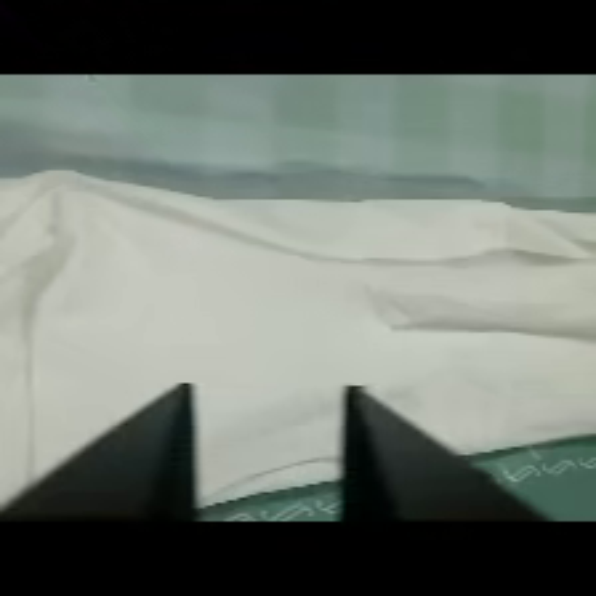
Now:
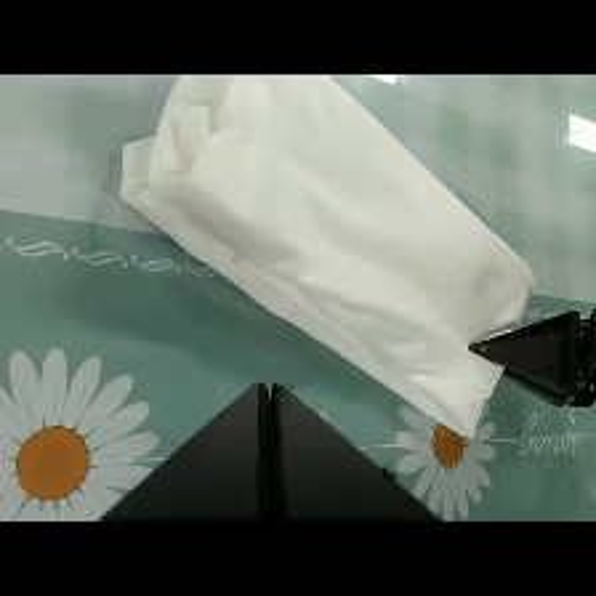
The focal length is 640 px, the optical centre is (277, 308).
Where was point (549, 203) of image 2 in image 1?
out of view
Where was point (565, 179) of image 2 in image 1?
out of view
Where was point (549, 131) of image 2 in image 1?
out of view
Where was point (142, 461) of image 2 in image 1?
out of view
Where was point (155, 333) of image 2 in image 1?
out of view
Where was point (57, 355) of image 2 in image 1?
out of view
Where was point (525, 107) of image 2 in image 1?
out of view
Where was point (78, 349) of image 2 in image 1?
out of view
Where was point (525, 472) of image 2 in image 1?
out of view
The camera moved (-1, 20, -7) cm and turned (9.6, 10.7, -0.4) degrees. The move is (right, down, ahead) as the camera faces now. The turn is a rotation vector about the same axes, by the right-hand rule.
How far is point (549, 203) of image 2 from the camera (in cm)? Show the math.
Same point in image 1: out of view, so can't triangulate
Depth by eye ≈ 62.9 cm
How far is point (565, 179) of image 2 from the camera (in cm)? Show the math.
Same point in image 1: out of view, so can't triangulate
Depth by eye ≈ 65.0 cm
